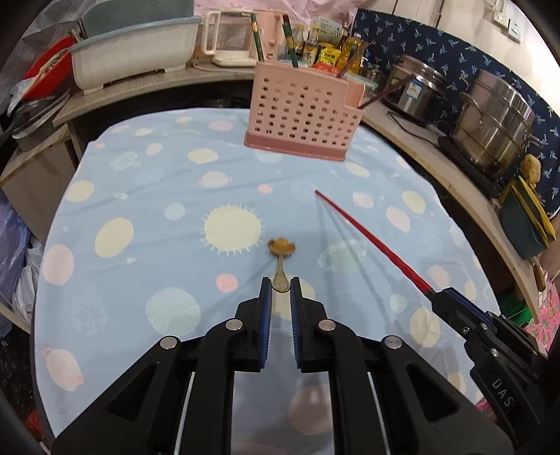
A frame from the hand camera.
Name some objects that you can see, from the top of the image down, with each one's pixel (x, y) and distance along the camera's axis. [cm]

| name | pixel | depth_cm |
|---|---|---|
| yellow food packet | [329, 56] | 77.6 |
| stainless steel cooker | [419, 98] | 58.2 |
| pink plastic basket | [306, 112] | 29.4 |
| small metal spoon | [280, 283] | 19.6 |

